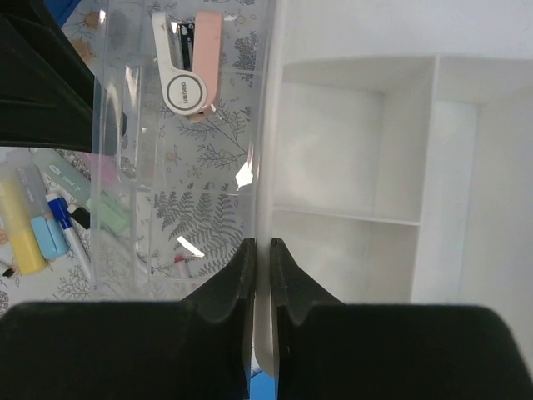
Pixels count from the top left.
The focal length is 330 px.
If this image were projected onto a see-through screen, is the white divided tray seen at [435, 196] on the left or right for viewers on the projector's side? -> right
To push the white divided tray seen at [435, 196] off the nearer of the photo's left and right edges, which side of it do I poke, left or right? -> left
